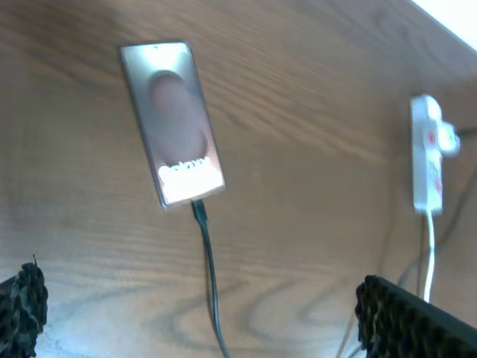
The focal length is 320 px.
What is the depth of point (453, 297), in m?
0.627
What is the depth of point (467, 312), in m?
0.652
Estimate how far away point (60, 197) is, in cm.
27.7
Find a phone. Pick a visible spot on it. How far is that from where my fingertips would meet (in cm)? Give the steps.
Where the fingertips would meet: pixel (205, 293), depth ≈ 9.5 cm
Phone: pixel (160, 70), depth ≈ 32.6 cm
Ahead = object depth − fingertip depth = 32.6 − 9.5 = 23.1 cm
Right of the fingertips ≈ -4.8 cm
Down from the fingertips ≈ -14.4 cm
Distance = √(ahead² + right² + down²) = √(23.1² + (-4.8)² + (-14.4)²) = 27.6 cm
